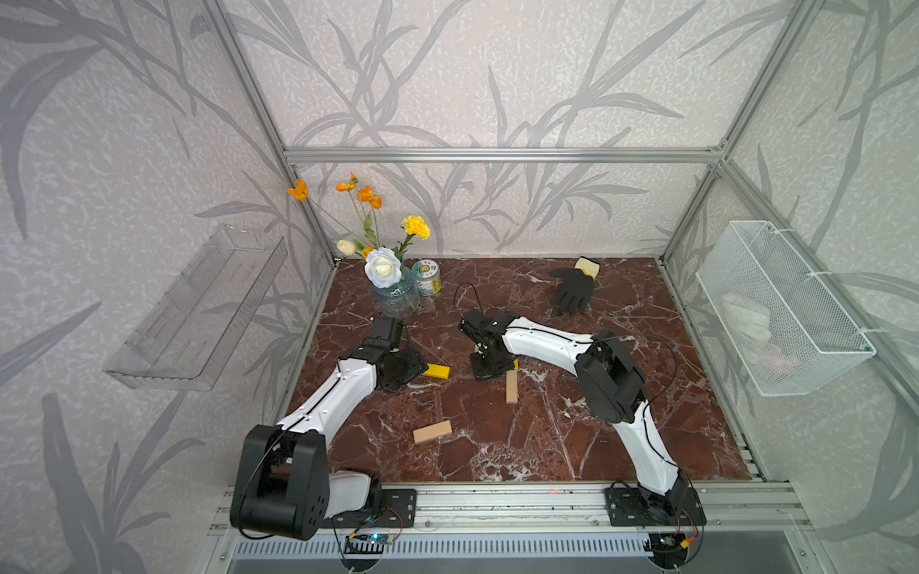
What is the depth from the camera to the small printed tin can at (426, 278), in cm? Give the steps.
Physical size ≈ 12.3 cm
Edge pixels: (426, 258), (426, 297)
Apparent size = 297 - 258 = 39 px
Focal length ≈ 350 px
Distance = focal length × physical size / apparent size = 350 × 12.3 / 39 = 110.4 cm
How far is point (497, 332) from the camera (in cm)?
69.7
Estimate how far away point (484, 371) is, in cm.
85.3
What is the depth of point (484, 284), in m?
1.164
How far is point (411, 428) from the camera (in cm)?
85.8
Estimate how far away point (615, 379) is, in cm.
57.9
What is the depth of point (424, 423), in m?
0.871
